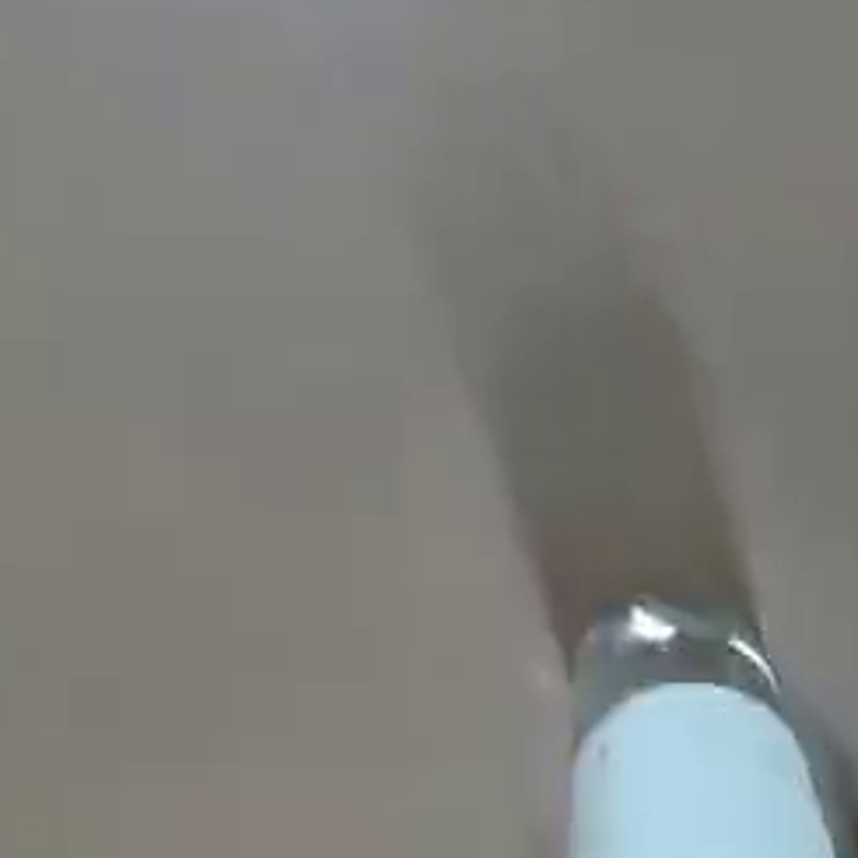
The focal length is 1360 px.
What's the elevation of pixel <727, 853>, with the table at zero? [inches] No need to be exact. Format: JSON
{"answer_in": 6}
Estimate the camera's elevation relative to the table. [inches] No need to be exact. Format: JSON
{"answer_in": 15}
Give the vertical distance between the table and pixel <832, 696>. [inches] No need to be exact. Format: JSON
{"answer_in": 0}
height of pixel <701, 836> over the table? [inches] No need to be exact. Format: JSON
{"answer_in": 5}
